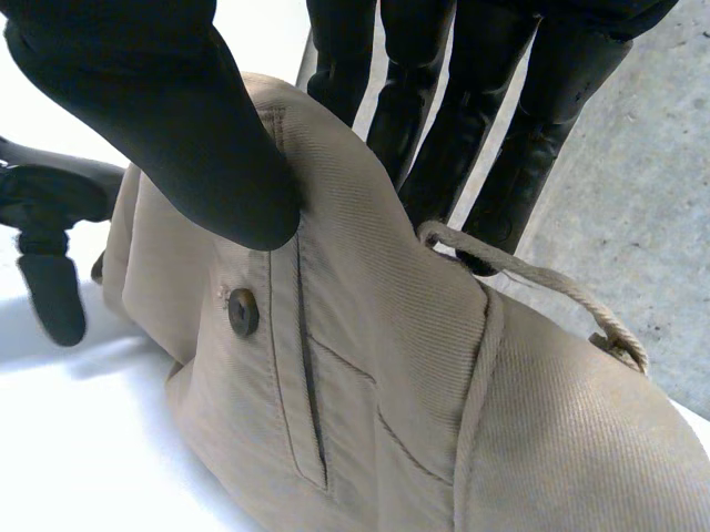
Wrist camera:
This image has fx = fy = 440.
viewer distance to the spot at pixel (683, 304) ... 570 mm.
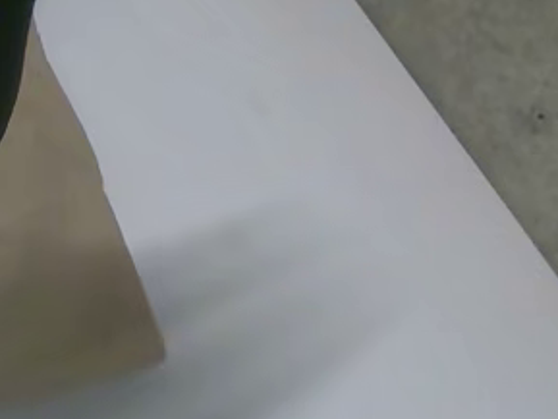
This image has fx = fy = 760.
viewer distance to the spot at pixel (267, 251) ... 433 mm.
